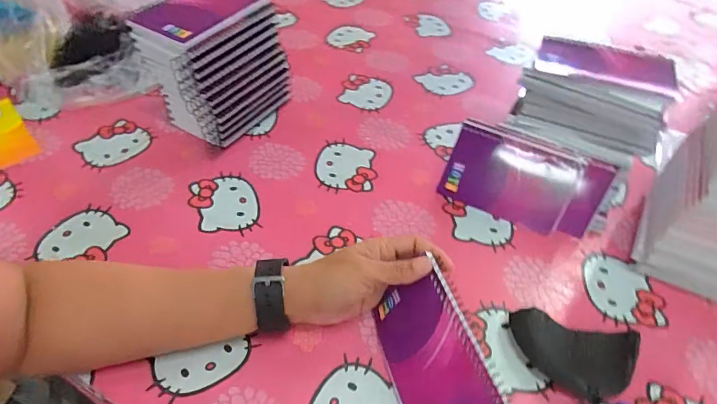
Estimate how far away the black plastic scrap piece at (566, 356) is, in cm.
38.2
